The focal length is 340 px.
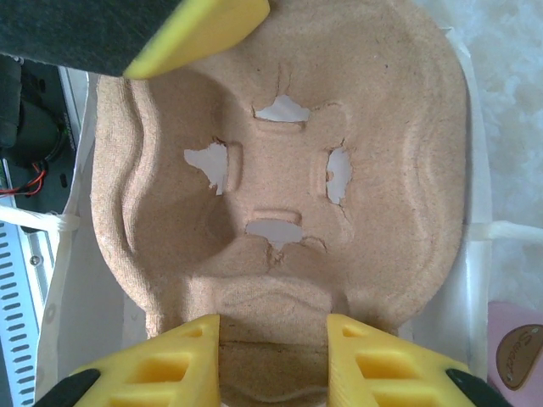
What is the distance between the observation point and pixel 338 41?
4.03 inches

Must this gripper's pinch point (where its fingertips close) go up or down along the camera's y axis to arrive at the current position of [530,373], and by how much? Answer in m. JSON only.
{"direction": "down", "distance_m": 0.091}

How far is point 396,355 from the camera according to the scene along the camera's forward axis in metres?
0.070

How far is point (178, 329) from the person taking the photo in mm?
81

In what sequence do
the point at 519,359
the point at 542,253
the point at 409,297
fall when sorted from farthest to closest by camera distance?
the point at 542,253 → the point at 519,359 → the point at 409,297

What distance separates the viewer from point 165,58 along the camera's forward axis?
0.068 metres

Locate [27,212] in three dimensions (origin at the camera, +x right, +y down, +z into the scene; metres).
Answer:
(-0.255, 0.005, 0.345)

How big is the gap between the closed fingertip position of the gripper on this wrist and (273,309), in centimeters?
0.8

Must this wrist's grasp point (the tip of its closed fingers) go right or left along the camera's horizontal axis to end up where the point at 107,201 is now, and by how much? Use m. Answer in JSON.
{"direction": "left", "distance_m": 0.044}

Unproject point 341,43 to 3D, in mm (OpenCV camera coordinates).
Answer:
(22, -51, 103)

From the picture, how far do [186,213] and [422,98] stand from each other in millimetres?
80

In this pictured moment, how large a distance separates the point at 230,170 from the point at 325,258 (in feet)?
0.160

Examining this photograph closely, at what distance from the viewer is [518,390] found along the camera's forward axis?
25.8cm

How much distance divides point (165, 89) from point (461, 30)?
1.393 ft

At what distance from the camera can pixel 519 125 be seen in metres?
0.377

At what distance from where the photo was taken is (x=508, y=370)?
270 mm

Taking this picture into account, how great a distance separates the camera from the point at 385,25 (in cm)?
9.7

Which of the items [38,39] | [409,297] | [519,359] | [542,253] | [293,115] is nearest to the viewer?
[38,39]

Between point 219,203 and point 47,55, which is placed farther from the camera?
point 219,203

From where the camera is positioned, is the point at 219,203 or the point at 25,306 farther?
the point at 25,306

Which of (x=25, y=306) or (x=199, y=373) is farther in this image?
(x=25, y=306)

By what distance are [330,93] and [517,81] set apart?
387 mm

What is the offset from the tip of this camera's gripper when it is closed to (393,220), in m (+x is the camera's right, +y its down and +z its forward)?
(0.037, -0.031, 0.009)

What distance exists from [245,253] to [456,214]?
0.213 ft

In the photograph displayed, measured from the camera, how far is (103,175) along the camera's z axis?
0.088 m

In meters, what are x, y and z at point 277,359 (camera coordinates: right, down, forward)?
(0.001, 0.041, 0.089)

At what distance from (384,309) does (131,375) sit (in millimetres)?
66
